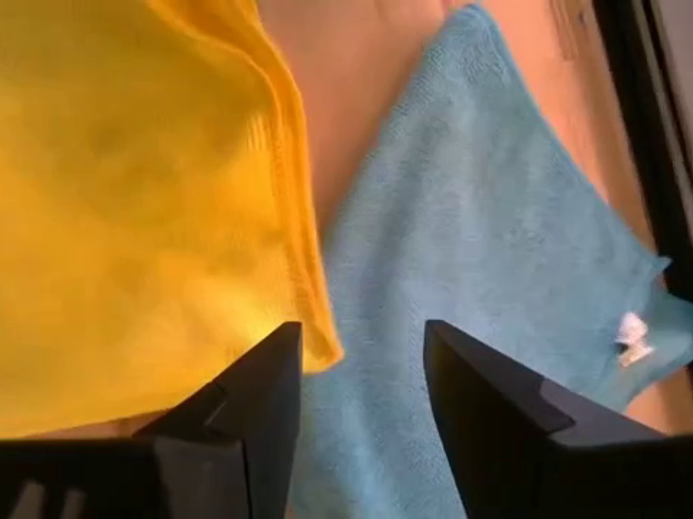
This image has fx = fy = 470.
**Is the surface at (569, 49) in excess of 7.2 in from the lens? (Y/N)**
Y

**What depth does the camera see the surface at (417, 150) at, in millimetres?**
Approximately 196 mm.

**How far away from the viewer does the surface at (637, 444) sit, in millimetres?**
Depth: 47 mm.

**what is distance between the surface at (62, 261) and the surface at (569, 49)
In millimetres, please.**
I get 267 mm.

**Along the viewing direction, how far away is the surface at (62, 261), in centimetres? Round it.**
The depth is 16 cm.

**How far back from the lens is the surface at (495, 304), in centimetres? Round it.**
Looks like 21 cm.

